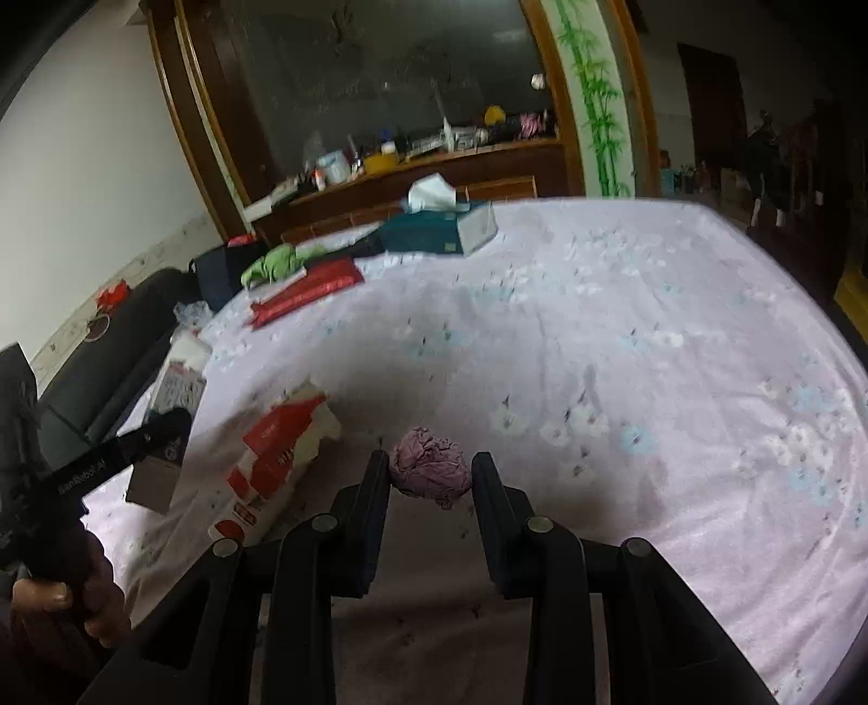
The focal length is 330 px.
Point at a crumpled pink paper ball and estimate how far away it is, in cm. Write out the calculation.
Pixel: (432, 475)
Edges: (414, 497), (446, 439)
Size in the image = √((446 - 414)² + (497 - 439)²) = 66 px
Physical size ≈ 2.4 cm
Depth = focal length × physical size / size in the image = 330 × 2.4 / 66 = 12.0 cm
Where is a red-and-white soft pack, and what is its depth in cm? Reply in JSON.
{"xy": [282, 456], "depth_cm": 17.3}
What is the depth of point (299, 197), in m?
1.03
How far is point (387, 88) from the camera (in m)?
0.80
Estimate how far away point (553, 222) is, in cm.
42.3
